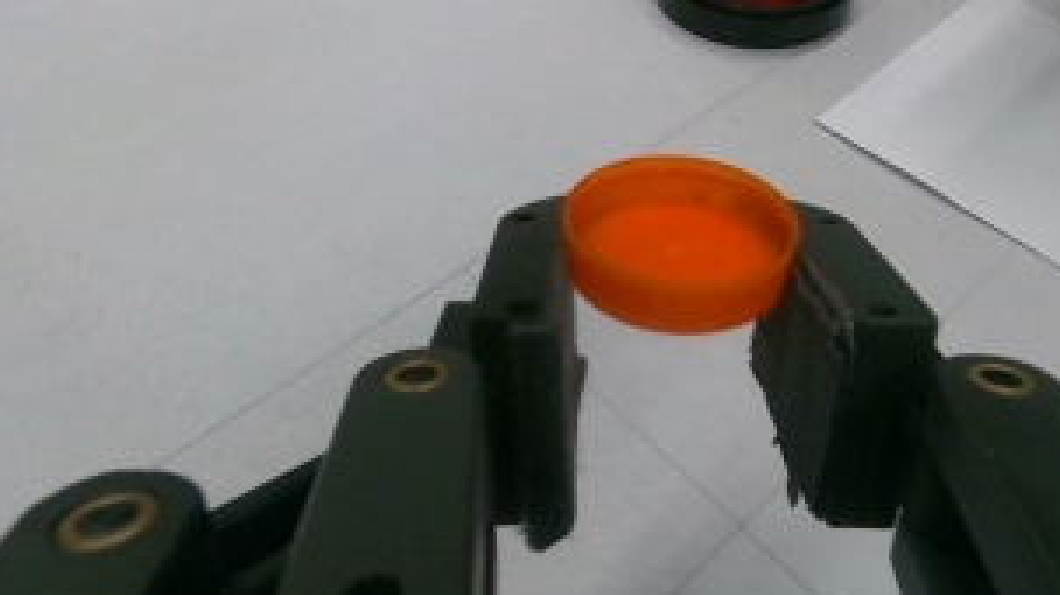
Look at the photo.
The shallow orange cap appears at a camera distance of 10.9 cm.
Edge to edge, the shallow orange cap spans 3.1 cm.
